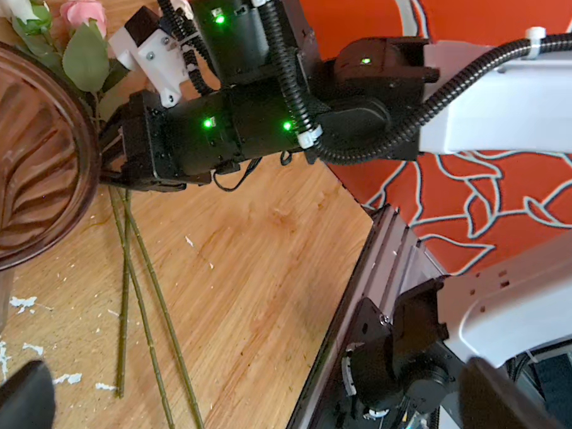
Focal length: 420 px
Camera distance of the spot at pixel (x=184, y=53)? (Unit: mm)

322 mm

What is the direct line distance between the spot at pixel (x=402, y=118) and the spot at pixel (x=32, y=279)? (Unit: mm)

302 mm

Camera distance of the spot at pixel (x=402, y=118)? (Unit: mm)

258 mm

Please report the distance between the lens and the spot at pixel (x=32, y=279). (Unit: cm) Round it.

34 cm

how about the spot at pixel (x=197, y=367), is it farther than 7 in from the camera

yes

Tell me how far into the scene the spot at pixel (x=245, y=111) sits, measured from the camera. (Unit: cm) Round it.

29 cm

